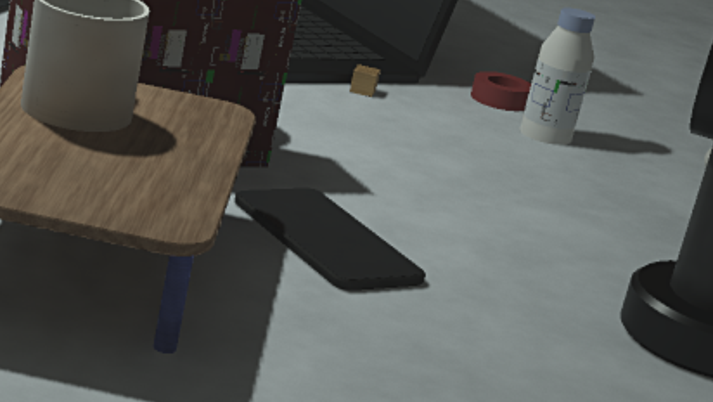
Q1. the camera and the phone near (329, 239) less than 3 meters apart? (Y/N)
A1. Y.

Q2. Tell me how much more distant the cube near (364, 80) is than the surface at (198, 90). I need it in meters.
A2. Roughly 0.28 meters.

Q3. i need the depth for the surface at (241, 111)
I need it in meters.
A3. Roughly 1.21 meters.

Q4. Which is farther from the spot the photo was taken from, the surface at (16, 54) or the surface at (677, 191)?
A4. The surface at (677, 191).

Q5. Find the depth of the surface at (366, 264). I need it in meters.
A5. Roughly 1.19 meters.

Q6. What is the distance between the camera and the surface at (26, 181) (meters)?
A6. Roughly 1.01 meters.

Q7. Find the distance between the surface at (698, 220) and the camera. I need it in meters.
A7. Roughly 1.16 meters.

Q8. Using depth, how far is the cube near (364, 80) from the phone near (329, 239) (meters)?
A8. Roughly 0.38 meters.

